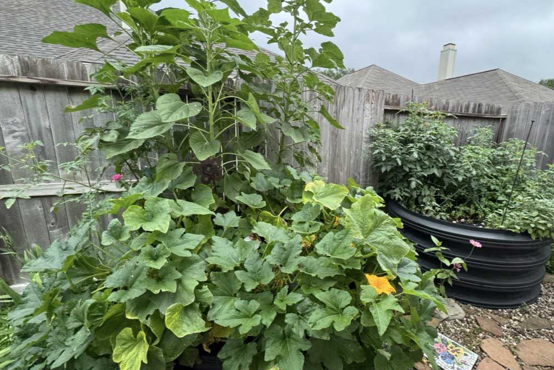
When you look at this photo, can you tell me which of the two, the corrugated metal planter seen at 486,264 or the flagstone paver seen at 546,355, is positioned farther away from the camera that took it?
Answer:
corrugated metal planter
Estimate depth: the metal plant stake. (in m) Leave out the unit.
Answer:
2.36
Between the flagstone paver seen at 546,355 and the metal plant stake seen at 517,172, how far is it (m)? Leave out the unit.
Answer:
1.20
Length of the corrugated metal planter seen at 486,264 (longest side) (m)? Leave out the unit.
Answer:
1.11
